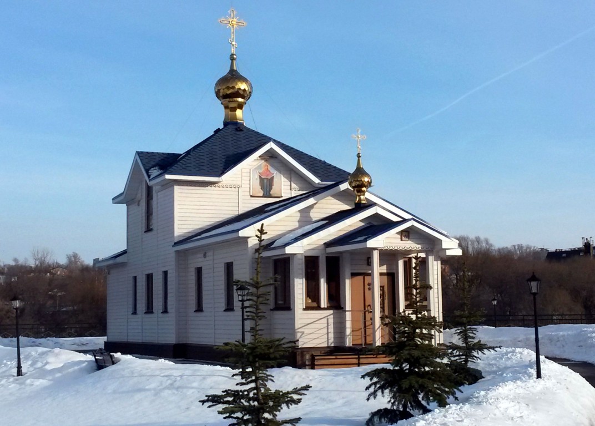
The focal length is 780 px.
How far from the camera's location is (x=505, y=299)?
210ft

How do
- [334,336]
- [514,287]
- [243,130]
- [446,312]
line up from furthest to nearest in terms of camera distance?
[514,287] > [446,312] > [243,130] > [334,336]

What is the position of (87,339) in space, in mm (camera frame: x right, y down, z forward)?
(-10647, 6400, 39719)

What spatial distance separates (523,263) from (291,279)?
51.9 meters

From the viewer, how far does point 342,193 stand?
24312 millimetres

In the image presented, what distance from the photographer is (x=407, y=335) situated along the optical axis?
39.5 ft

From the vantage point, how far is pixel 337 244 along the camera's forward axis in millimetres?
20672

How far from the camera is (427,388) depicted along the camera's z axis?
11719 mm

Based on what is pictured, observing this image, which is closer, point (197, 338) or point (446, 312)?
point (197, 338)

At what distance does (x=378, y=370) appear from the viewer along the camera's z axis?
1218 centimetres

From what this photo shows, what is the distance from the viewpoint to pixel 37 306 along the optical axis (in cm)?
7088

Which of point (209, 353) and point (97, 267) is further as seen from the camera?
point (97, 267)

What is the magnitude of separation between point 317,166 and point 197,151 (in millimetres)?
4484

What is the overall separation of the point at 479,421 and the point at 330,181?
1736cm

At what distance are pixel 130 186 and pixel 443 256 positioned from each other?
43.0ft

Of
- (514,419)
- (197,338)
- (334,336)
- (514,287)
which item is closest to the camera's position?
(514,419)

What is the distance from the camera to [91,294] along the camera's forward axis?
65250 millimetres

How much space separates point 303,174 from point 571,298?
1524 inches

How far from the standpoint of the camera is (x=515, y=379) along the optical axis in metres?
14.7

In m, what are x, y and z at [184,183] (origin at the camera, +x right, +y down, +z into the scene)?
(-3.70, -0.95, 25.67)

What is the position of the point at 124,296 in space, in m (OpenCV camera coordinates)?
(-6.84, 3.30, 30.92)

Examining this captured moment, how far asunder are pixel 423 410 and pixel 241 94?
20.7 metres
